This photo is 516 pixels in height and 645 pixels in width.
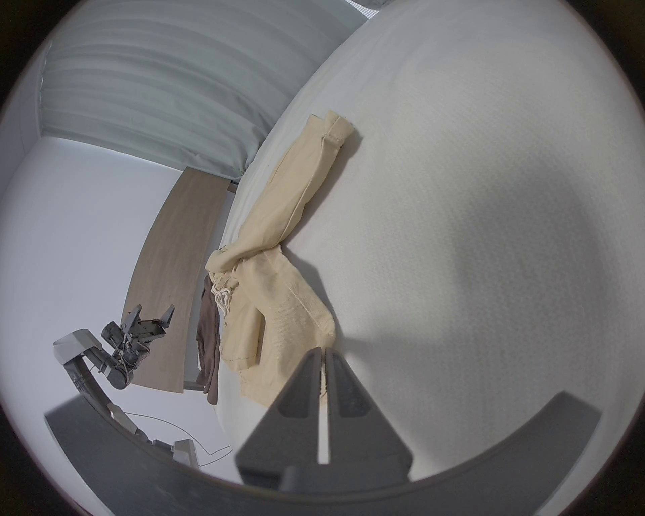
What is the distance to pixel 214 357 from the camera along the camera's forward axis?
1.327 ft

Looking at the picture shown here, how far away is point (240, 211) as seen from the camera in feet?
2.229

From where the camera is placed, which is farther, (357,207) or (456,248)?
(357,207)

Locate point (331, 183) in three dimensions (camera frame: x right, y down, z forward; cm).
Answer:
(0.8, -7.0, 15.7)

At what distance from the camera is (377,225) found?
0.336 ft

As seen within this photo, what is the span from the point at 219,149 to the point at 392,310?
147.8 cm

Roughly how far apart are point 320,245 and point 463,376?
12.8 cm

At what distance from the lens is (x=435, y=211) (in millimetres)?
74

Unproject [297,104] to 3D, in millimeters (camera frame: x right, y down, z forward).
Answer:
(-94, -574, 518)

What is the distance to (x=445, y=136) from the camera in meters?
0.072

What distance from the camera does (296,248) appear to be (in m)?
0.180

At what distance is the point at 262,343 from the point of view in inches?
7.63

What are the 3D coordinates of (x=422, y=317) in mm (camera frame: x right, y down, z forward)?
(44, 26, 69)

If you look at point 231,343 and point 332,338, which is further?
point 231,343

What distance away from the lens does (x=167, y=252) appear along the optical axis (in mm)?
824

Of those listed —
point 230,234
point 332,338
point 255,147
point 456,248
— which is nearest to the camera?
point 456,248

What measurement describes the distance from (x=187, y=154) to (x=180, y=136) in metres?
0.156

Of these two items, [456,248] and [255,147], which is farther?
[255,147]

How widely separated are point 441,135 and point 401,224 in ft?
0.195

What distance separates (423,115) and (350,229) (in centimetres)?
9.7

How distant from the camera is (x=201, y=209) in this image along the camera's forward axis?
1047 millimetres

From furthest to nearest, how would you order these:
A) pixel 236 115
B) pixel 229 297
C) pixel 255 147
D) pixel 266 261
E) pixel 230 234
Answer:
1. pixel 255 147
2. pixel 236 115
3. pixel 230 234
4. pixel 229 297
5. pixel 266 261

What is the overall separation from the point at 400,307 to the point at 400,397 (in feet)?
0.144
